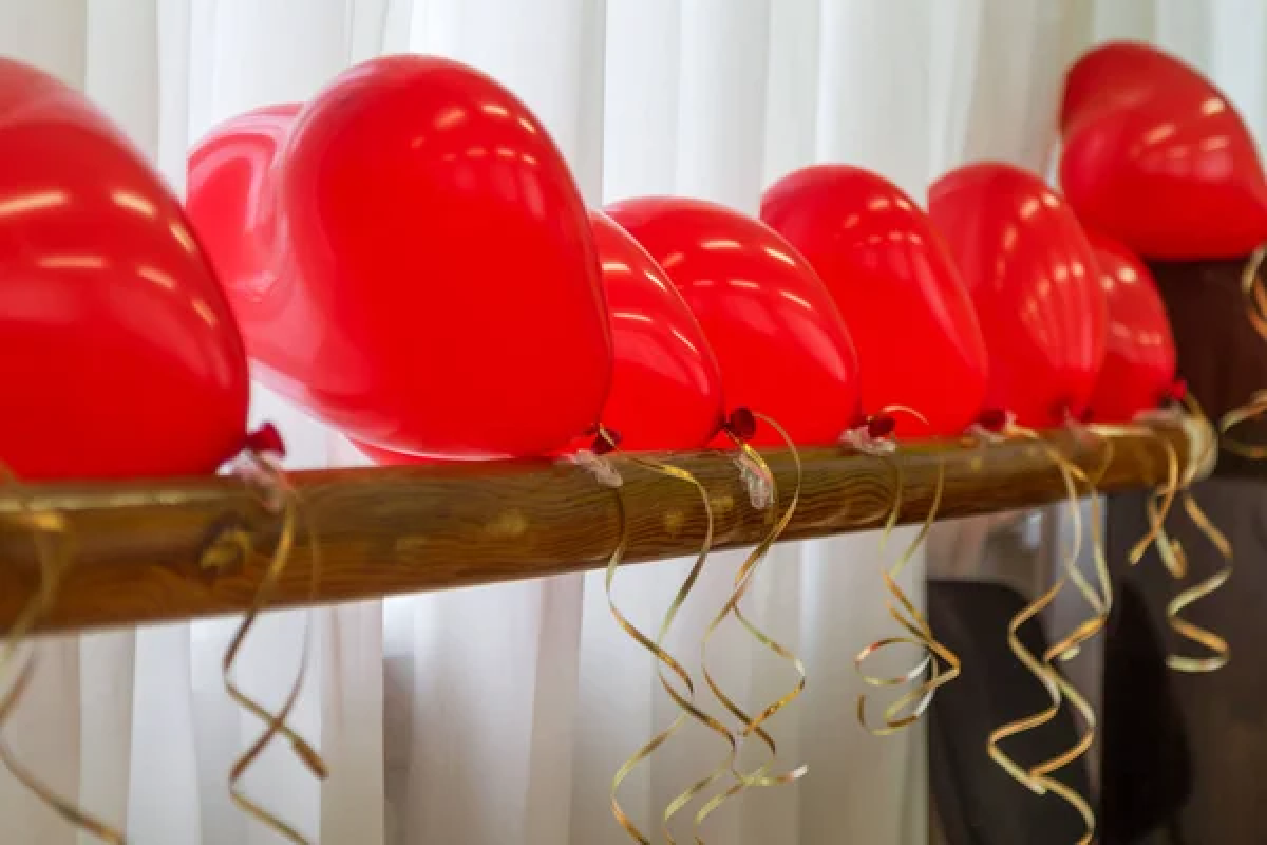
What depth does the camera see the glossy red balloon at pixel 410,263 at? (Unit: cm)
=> ~119cm
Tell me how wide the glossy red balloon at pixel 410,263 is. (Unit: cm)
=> ~21cm
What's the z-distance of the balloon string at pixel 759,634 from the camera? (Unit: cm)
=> ~145cm
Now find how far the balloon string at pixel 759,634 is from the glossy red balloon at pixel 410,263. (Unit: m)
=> ~0.41m
